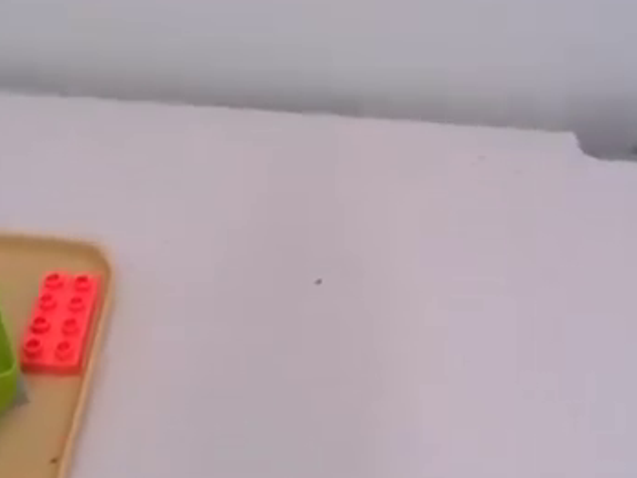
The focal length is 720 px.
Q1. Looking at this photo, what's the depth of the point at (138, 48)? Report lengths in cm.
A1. Around 55 centimeters.

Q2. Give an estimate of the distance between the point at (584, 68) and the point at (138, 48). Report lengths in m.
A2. Looks like 0.34 meters.

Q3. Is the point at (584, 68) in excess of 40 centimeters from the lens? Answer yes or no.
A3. yes

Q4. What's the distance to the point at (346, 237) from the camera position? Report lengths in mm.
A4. The depth is 459 millimeters.

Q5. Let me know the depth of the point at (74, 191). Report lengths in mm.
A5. The camera is 463 millimeters from the point at (74, 191).

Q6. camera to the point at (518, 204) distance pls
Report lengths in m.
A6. About 0.50 meters.

